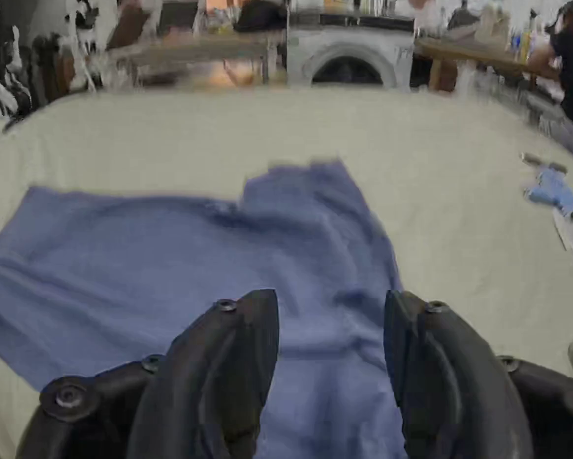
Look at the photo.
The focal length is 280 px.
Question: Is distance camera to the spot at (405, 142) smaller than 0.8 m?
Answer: yes

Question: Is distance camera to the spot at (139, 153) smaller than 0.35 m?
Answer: no

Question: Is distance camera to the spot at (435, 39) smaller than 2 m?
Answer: yes

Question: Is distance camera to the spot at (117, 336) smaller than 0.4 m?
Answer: yes

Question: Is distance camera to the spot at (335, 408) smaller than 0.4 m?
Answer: yes

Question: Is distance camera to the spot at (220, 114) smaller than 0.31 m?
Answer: no

